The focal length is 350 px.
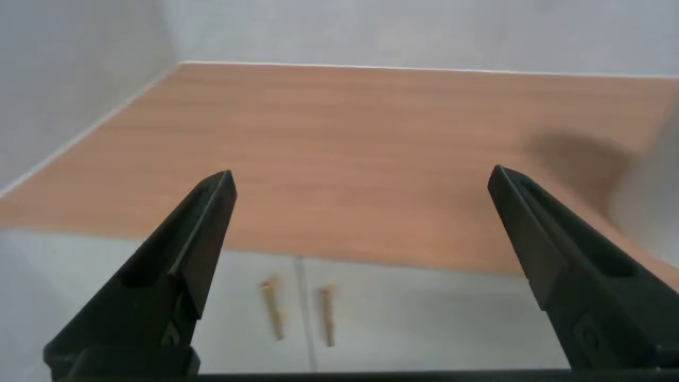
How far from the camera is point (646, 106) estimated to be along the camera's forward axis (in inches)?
27.62

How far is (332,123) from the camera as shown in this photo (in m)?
0.645

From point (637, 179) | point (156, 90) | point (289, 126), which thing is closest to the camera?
point (637, 179)

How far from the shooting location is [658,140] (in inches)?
14.40

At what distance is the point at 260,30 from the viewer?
2.777 ft

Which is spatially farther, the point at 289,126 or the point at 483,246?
the point at 289,126

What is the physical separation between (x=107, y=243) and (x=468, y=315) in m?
0.490

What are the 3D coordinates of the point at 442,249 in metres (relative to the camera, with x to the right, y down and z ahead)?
(0.121, 0.064, 0.397)

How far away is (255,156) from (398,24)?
499mm

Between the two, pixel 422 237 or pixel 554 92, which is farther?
pixel 554 92

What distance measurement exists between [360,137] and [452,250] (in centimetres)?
28.3

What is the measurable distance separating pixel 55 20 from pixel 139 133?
22.6 centimetres

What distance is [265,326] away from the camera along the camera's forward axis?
57.0 cm

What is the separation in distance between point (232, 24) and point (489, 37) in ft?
2.036

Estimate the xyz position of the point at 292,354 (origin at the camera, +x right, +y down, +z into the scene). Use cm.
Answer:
(-8.8, 30.3, 64.4)

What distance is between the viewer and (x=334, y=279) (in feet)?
1.463

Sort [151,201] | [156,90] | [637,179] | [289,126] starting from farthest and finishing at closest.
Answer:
1. [156,90]
2. [289,126]
3. [151,201]
4. [637,179]

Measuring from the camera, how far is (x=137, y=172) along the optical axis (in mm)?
524

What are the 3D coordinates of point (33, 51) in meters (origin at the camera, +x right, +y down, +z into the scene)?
(-0.495, -0.232, 0.546)

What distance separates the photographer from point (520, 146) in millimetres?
580

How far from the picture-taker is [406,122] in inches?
25.55

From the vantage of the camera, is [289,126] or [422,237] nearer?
[422,237]

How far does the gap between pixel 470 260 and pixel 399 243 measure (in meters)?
0.081
